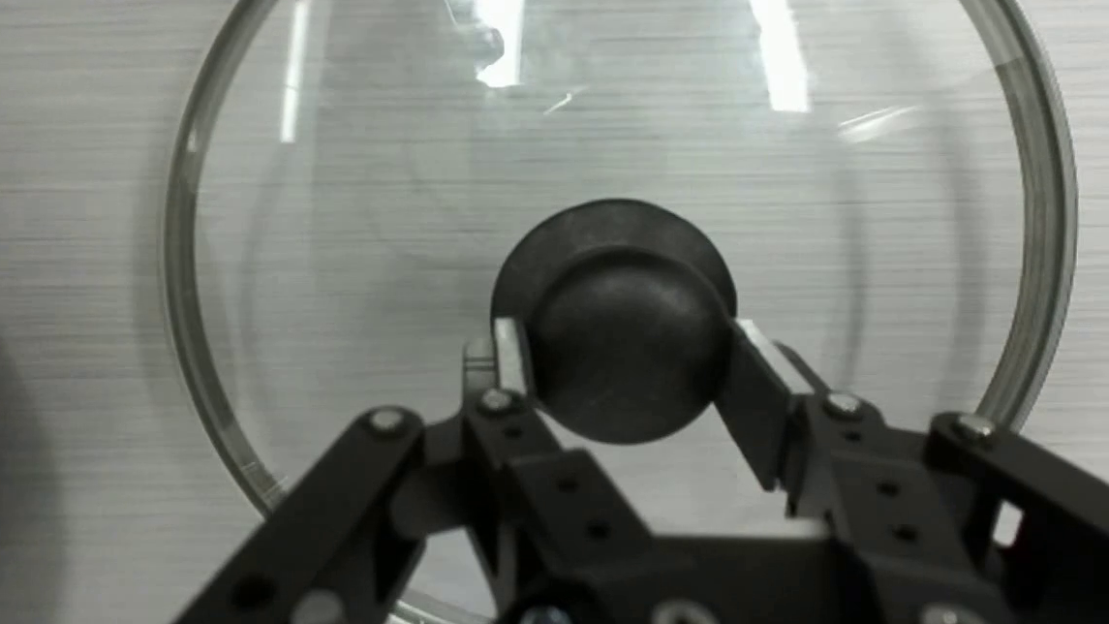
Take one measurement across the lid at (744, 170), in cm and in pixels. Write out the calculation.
Actual size: about 25.0 cm
Endpoints: (164, 234), (1067, 135)
Size in the image = sqrt((1067 - 164)^2 + (234 - 135)^2) = 908 px
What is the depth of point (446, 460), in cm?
11.7
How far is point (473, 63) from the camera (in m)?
0.232
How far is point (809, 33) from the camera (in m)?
0.229
